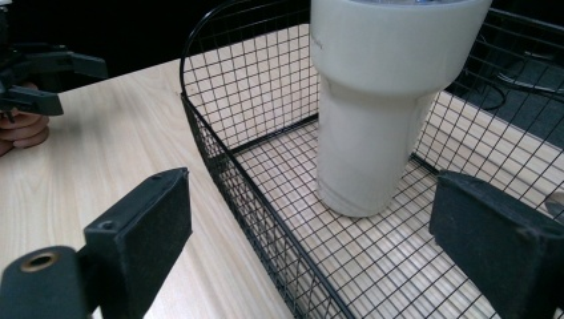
[request] farther from camera: point [373, 138] than point [23, 138]?
[reply] No
[request] From the camera, how far is point [365, 302]? Measure in cm.
[reply] 22.4 cm
[request] Is point [164, 241] or is point [45, 190] the farther one from the camera?
[reply] Point [45, 190]
[request] What's the z-distance of point [436, 246] from the camera? Measure in cm.
[reply] 25.2 cm
[request] What depth does the camera see point [88, 222] at? Measure in cm.
[reply] 28.8 cm
[request] For the log: distance between point [365, 302] and point [23, 138]? Measure in cm.
[reply] 43.2 cm
